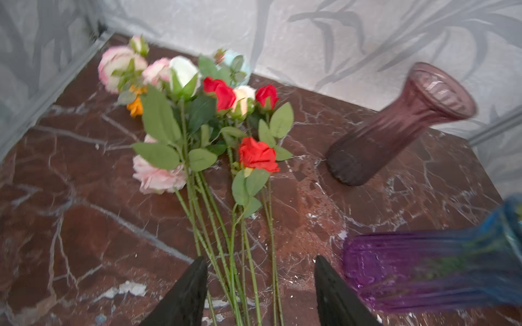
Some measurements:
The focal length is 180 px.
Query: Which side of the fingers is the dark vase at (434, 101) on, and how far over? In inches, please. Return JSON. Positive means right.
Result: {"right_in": 8.7}
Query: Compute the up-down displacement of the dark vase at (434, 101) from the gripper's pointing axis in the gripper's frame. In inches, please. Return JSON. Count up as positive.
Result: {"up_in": 1.9}
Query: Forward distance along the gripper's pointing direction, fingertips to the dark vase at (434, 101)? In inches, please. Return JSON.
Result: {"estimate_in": 6.8}
